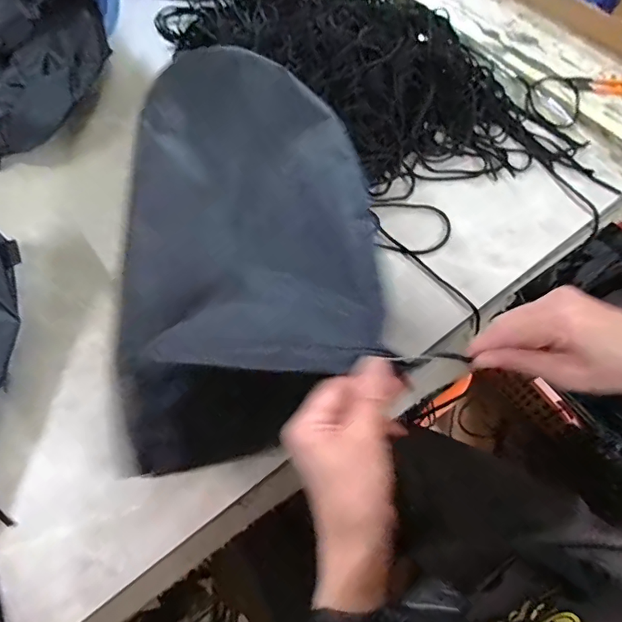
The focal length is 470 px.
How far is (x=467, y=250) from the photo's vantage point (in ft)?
1.60

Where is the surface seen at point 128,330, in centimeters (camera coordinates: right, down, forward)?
(-15.5, 1.7, 40.3)

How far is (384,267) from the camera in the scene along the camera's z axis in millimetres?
481

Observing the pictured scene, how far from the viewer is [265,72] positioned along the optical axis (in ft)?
1.65

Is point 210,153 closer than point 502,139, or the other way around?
point 210,153

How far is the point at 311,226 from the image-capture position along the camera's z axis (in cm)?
42.9

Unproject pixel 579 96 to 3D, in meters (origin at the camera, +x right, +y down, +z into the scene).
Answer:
(0.315, -0.252, 0.544)

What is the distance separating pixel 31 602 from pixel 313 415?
0.28 m

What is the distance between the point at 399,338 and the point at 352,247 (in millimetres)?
107

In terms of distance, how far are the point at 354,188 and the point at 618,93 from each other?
36.8 centimetres

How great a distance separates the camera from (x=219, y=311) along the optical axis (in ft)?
1.26

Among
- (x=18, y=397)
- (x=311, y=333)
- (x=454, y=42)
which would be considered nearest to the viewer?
(x=311, y=333)

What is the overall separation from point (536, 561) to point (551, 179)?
392 mm

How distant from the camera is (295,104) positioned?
49.1 centimetres

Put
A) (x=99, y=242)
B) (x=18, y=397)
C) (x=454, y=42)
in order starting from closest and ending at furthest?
(x=18, y=397) → (x=99, y=242) → (x=454, y=42)

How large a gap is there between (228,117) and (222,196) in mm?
85

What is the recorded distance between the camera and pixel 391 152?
52.3cm

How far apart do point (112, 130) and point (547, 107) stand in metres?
0.52

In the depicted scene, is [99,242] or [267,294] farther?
[99,242]

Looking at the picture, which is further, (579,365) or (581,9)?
(581,9)

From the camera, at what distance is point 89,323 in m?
0.47

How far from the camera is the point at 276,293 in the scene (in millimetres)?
387

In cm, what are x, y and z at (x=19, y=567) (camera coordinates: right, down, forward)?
(-23.8, 20.9, 38.8)
